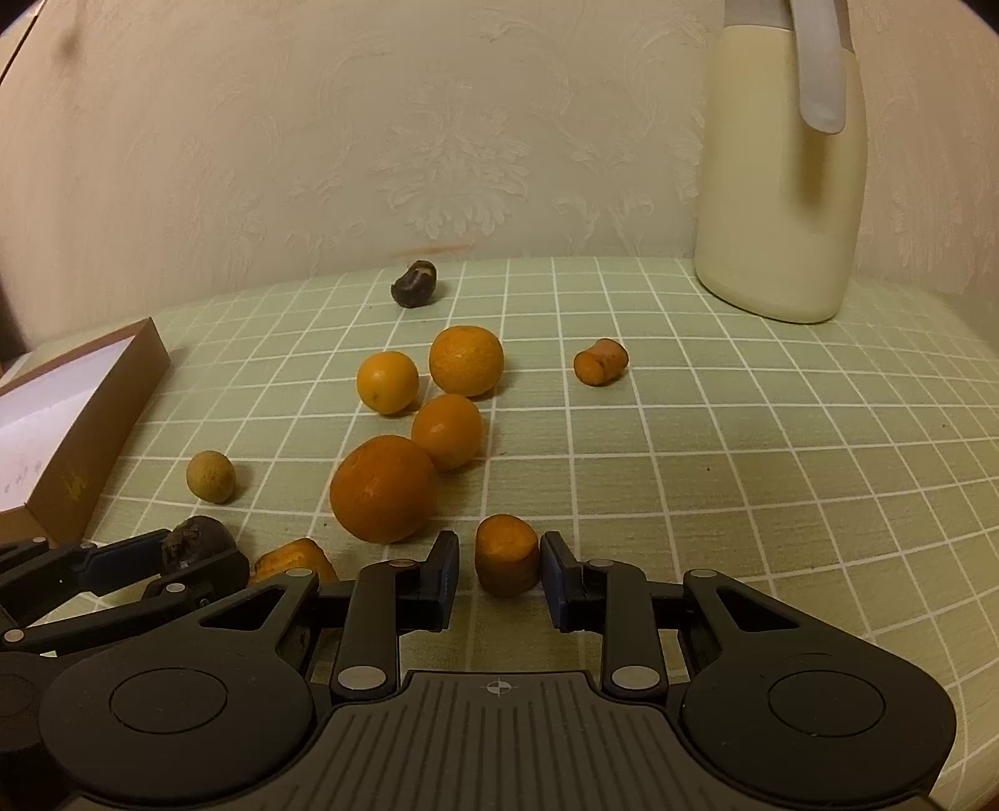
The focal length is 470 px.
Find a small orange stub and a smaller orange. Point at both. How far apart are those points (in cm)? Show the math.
Small orange stub: at (600, 362), depth ≈ 24.0 cm
Smaller orange: at (447, 430), depth ≈ 19.8 cm
Difference across the image ≈ 8.3 cm
Depth difference = 24.0 - 19.8 = 4.2 cm
Straight-line distance = sqrt(difference across the image^2 + depth difference^2) = sqrt(8.3^2 + 4.2^2) = 9.3 cm
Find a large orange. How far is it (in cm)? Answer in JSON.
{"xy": [383, 489], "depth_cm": 16.5}
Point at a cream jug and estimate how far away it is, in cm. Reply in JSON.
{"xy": [780, 181], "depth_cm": 23.1}
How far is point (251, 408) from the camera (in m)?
0.26
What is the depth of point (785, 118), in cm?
20.2
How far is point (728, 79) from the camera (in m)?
0.22
